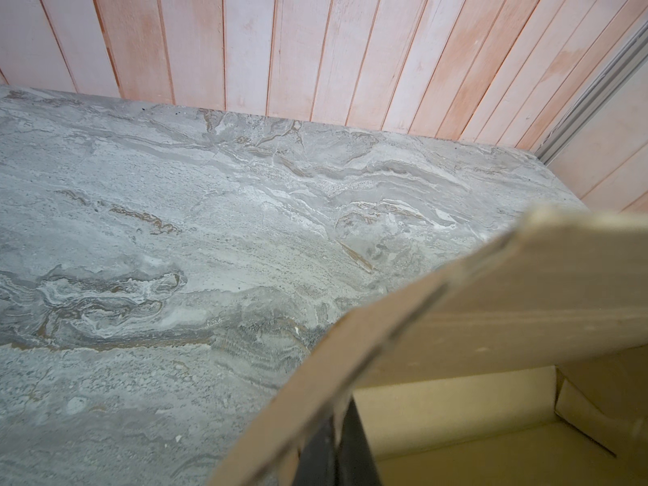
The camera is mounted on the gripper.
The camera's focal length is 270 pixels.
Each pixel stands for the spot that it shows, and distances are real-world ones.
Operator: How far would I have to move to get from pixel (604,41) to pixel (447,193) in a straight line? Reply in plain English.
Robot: The estimated distance from pixel (447,193) to pixel (604,41) is 45.8 cm.
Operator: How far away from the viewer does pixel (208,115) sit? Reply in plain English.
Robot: The range from the camera to pixel (208,115) is 42.4 cm.
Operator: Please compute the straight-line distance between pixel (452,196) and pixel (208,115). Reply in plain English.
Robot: The segment joining pixel (452,196) and pixel (208,115) has a length of 40.8 cm.
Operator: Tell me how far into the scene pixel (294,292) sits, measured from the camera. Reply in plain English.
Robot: The depth of pixel (294,292) is 27.7 cm.
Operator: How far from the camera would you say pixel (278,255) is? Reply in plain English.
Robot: As far as I can tell, pixel (278,255) is 30.0 cm from the camera.
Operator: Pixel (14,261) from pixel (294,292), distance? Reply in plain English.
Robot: distance from pixel (14,261) to pixel (294,292) is roughly 23.2 cm
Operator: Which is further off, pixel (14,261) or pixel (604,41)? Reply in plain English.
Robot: Depth comparison of pixel (14,261) and pixel (604,41): the farther is pixel (604,41).
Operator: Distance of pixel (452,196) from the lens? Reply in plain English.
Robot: The camera's distance to pixel (452,196) comes out to 46.0 cm.
